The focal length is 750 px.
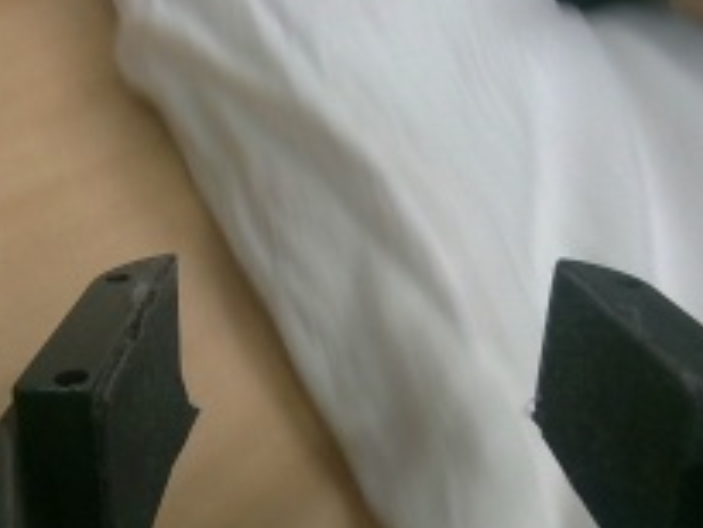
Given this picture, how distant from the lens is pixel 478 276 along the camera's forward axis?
17.9 cm

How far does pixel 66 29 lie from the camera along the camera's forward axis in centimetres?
20.3

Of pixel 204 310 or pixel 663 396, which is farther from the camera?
pixel 204 310

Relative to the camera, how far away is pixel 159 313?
9.3 centimetres

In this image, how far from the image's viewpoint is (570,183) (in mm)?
211

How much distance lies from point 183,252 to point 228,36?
6.1 cm

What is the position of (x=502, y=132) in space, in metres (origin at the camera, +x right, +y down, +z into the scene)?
(0.041, -0.037, 0.213)

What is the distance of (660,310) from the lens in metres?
0.091

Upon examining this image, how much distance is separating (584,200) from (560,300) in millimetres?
116

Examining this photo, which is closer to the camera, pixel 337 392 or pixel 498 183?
pixel 337 392

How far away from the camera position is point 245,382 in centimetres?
15.9

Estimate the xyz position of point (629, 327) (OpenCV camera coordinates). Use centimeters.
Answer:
(3.1, 0.7, 8.6)

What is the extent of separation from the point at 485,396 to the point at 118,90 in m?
0.122

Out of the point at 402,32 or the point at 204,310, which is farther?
the point at 402,32

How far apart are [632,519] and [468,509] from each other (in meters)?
0.067

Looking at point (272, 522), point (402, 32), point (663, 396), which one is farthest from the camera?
point (402, 32)

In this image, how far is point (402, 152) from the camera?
193 millimetres

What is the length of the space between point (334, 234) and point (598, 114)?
104mm

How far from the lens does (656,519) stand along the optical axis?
79 millimetres

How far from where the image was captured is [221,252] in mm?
176

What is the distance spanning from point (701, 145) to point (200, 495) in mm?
185

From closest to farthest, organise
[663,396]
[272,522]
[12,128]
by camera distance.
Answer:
[663,396]
[272,522]
[12,128]

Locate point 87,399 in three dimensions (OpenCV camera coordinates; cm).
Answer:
(-2.5, 1.3, 6.9)
